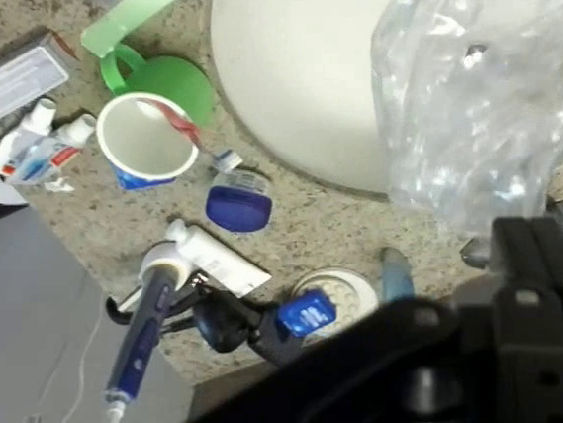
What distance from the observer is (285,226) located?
0.72m

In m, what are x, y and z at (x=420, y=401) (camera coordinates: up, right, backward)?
(-0.032, 0.023, -0.121)

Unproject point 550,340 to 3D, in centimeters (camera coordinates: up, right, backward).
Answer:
(-2.0, 4.2, -10.9)

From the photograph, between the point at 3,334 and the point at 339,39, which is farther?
the point at 3,334

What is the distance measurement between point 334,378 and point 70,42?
1.926ft

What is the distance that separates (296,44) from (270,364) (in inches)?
14.50

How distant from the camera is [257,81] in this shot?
65.4cm

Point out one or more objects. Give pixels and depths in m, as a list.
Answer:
- sink (307, 26): 0.625 m

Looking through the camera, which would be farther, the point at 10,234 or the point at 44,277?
the point at 10,234

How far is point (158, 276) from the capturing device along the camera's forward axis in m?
0.72

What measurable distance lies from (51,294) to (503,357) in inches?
45.47

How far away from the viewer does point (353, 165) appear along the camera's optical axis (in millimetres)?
695

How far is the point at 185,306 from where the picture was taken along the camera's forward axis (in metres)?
0.77

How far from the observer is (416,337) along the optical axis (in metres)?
0.11

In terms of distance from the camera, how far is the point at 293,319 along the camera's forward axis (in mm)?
761

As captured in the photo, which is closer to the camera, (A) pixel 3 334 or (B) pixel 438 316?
(B) pixel 438 316

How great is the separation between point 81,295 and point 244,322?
439 mm

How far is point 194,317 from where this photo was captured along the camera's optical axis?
0.78 metres
